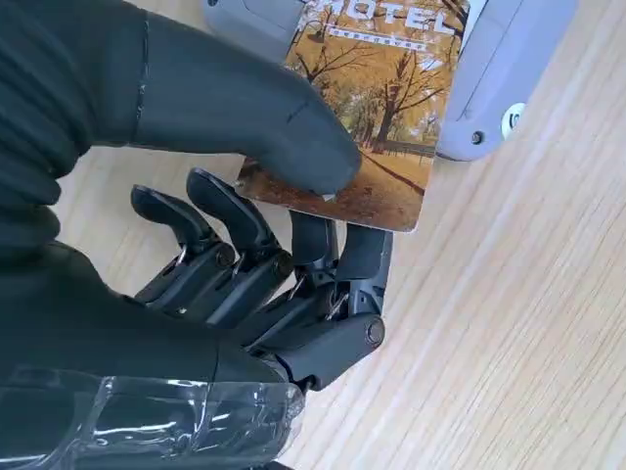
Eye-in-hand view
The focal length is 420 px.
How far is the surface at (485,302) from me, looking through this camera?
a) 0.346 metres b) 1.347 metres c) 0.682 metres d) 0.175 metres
d) 0.175 metres
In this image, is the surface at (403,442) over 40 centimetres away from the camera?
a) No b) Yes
a) No
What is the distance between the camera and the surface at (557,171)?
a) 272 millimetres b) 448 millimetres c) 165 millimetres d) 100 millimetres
c) 165 millimetres
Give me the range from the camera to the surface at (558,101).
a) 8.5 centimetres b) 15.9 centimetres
b) 15.9 centimetres
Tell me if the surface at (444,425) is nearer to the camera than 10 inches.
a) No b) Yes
b) Yes
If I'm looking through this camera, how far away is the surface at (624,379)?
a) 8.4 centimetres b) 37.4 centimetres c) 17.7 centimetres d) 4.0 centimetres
c) 17.7 centimetres
